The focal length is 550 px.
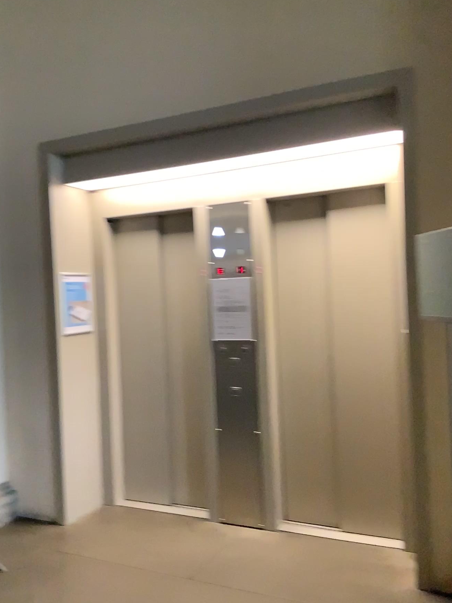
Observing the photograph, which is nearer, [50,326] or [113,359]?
[50,326]

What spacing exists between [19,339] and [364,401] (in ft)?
8.08

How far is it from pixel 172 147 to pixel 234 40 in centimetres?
74

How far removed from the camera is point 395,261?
3400 millimetres

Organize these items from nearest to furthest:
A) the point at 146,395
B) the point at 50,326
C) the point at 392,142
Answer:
the point at 392,142, the point at 50,326, the point at 146,395

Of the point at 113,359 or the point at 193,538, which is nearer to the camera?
the point at 193,538

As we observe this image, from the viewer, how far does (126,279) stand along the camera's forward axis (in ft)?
14.0

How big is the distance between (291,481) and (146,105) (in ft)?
8.75

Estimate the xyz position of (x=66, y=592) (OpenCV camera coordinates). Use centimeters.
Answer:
(-85, 155, 293)

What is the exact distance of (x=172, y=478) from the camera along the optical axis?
164 inches

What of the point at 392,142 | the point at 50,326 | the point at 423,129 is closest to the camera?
the point at 423,129

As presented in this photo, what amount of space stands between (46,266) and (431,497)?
2.87 meters

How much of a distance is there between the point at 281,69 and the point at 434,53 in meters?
0.82

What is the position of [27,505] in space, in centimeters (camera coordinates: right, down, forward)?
(-145, 149, 403)

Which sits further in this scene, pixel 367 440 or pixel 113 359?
pixel 113 359

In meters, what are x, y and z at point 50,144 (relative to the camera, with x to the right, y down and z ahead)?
(-1.23, -1.10, 3.86)

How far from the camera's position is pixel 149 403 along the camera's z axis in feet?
13.8

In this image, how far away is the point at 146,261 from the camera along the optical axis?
4.20m

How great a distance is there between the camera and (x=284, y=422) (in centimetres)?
373

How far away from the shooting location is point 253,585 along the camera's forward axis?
2955 millimetres

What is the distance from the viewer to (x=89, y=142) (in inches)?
147

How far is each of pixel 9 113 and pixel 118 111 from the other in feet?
3.13

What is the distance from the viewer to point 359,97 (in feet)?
9.80
